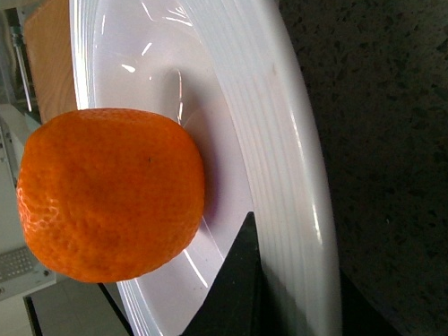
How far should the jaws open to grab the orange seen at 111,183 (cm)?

6.5 cm

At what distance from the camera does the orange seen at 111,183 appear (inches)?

4.7 in

